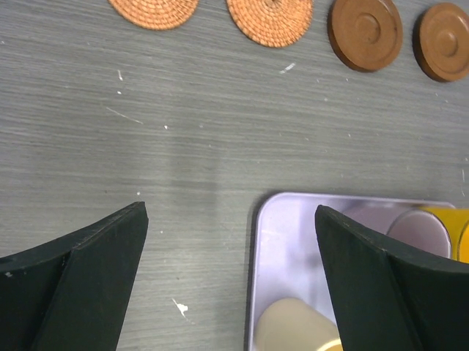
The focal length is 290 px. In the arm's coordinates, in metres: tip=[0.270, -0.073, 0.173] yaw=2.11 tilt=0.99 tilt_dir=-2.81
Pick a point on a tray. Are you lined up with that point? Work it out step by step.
Tray: pixel (289, 270)
Going straight down, the gripper lands at: (186, 203)
Gap right in the image ≈ 0.119 m
Gap up in the image ≈ -0.077 m
Image right, in the arm's axes = (cos(yaw), sin(yaw)) = (cos(2.11), sin(2.11)) = (-0.513, 0.858)
Image up, in the arm's axes = (-sin(yaw), cos(yaw)) = (-0.858, -0.513)
Move = gap right × image right + gap up × image up = 0.119 × (-0.513, 0.858) + (-0.077) × (-0.858, -0.513) = (0.005, 0.142) m
Goal = tip + move = (0.270, -0.073) + (0.005, 0.142) = (0.275, 0.069) m
Length of the move = √(0.005² + 0.142²) = 0.142 m
Lined up (within 0.02 m)? 0.142 ≥ 0.02, so no
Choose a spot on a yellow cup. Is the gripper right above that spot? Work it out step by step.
Yellow cup: pixel (455, 219)
Going straight down, the gripper lands at: (186, 203)
Gap right in the image ≈ 0.281 m
Gap up in the image ≈ -0.015 m
Image right, in the arm's axes = (cos(yaw), sin(yaw)) = (cos(2.11), sin(2.11)) = (-0.513, 0.858)
Image up, in the arm's axes = (-sin(yaw), cos(yaw)) = (-0.858, -0.513)
Move = gap right × image right + gap up × image up = 0.281 × (-0.513, 0.858) + (-0.015) × (-0.858, -0.513) = (-0.131, 0.249) m
Goal = tip + move = (0.270, -0.073) + (-0.131, 0.249) = (0.139, 0.176) m
Length of the move = √((-0.131)² + 0.249²) = 0.281 m
Lined up (within 0.02 m)? 0.281 ≥ 0.02, so no
